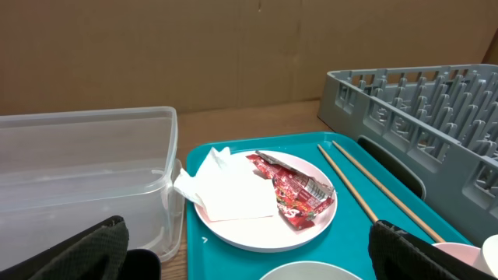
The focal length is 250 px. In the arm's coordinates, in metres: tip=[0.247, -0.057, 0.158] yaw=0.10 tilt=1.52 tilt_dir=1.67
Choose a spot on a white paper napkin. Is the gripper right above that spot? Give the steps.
White paper napkin: pixel (234, 194)
Where the gripper would land: below the picture
Error right in the picture ≈ -0.016 m
Error up in the picture ≈ 0.183 m
Picture right, in the arm's axes = (cos(yaw), sin(yaw)) = (cos(0.10), sin(0.10)) = (0.995, 0.100)
Picture up, in the arm's axes = (-sin(yaw), cos(yaw)) = (-0.100, 0.995)
Move = error right · picture right + error up · picture up = -0.016 · (0.995, 0.100) + 0.183 · (-0.100, 0.995) = (-0.034, 0.180) m
Goal = tip + move = (0.247, -0.057) + (-0.034, 0.180) = (0.213, 0.123) m
Length of the move = √((-0.034)² + 0.180²) = 0.183 m
Lined up (within 0.02 m)? 0.183 ≥ 0.02, so no
